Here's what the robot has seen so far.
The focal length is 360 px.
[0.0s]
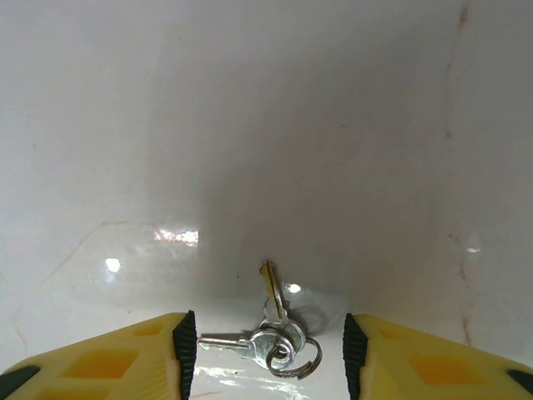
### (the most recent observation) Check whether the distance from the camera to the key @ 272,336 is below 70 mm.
no

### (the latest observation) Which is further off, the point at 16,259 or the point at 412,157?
the point at 16,259

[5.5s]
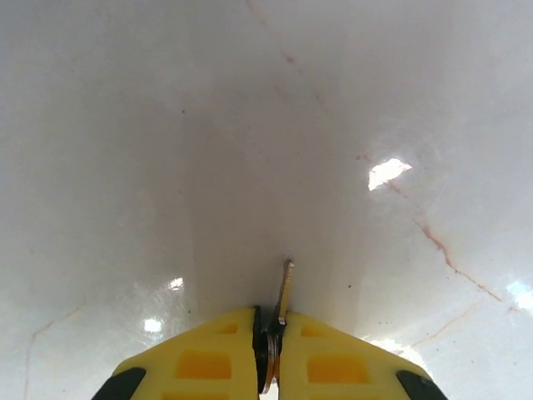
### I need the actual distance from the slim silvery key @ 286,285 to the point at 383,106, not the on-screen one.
46 mm

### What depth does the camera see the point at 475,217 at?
80 mm

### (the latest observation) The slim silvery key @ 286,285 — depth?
86 mm

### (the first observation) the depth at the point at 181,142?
91 mm

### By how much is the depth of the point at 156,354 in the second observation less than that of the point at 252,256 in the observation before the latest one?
28 mm

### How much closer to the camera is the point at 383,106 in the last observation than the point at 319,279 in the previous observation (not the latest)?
25 mm

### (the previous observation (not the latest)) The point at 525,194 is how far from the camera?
78 mm

